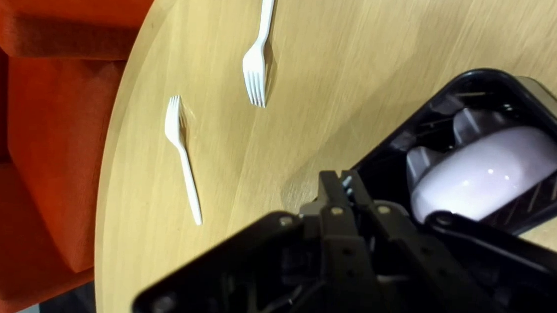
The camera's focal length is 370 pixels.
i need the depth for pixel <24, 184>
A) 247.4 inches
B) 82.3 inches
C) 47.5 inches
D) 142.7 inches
C
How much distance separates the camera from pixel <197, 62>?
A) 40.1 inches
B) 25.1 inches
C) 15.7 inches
C
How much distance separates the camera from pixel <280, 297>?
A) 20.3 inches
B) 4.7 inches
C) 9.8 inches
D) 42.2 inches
B
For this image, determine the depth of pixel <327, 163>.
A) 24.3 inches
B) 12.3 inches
B
